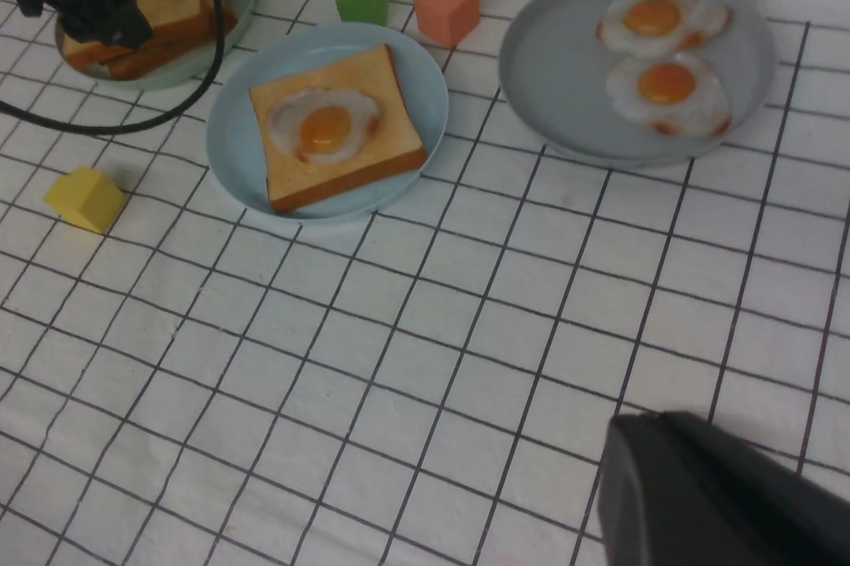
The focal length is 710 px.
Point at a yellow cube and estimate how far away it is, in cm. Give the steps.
Pixel: (86, 199)
Opposite edges: (70, 222), (103, 173)
Size in pixels = √((103 − 70)² + (222 − 173)²) = 59 px
True size ≈ 4.8 cm
Distance = focal length × true size ÷ size in pixels = 710 × 4.8 ÷ 59 = 57.8 cm
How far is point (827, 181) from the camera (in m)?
0.464
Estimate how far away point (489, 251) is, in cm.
49.1
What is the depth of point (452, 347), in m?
0.464
